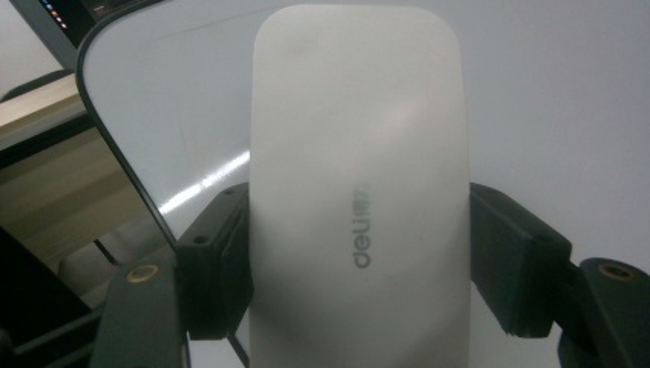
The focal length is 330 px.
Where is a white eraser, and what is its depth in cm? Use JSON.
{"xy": [359, 175], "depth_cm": 8.9}
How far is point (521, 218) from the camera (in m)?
0.076
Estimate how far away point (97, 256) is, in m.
1.827
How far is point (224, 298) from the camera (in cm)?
7.2
